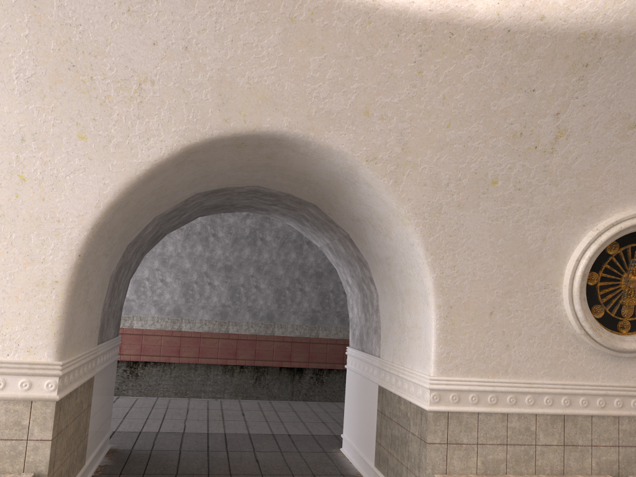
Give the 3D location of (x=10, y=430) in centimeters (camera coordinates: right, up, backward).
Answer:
(-204, -128, -366)

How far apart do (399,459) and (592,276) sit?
7.32 feet

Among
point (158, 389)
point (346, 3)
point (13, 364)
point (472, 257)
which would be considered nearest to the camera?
point (346, 3)

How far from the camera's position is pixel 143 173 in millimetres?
3685

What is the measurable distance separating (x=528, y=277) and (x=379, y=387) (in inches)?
74.7

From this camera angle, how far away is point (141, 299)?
11.7 metres

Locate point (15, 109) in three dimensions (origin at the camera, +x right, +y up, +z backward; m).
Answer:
(-1.87, 0.80, -3.40)

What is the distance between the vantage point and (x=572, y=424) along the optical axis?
4.45 metres

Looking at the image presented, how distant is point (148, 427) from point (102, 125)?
4.92 m

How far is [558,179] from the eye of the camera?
4122 mm

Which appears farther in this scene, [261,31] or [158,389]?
[158,389]

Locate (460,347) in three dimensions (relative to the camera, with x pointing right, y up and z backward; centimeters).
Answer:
(112, -85, -432)

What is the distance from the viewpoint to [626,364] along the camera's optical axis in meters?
4.59

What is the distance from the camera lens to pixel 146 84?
3.42 m

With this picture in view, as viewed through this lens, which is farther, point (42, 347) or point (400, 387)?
point (400, 387)

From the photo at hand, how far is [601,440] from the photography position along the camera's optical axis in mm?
4482

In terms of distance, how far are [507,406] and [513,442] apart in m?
0.28

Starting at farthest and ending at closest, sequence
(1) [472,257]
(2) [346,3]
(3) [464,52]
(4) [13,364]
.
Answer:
(1) [472,257]
(4) [13,364]
(3) [464,52]
(2) [346,3]

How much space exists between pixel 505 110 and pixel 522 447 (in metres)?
2.61

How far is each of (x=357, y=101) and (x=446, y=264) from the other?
1455mm

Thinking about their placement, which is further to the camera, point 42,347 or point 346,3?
point 42,347

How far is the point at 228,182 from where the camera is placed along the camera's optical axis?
5207 mm

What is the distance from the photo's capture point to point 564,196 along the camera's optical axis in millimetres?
4191
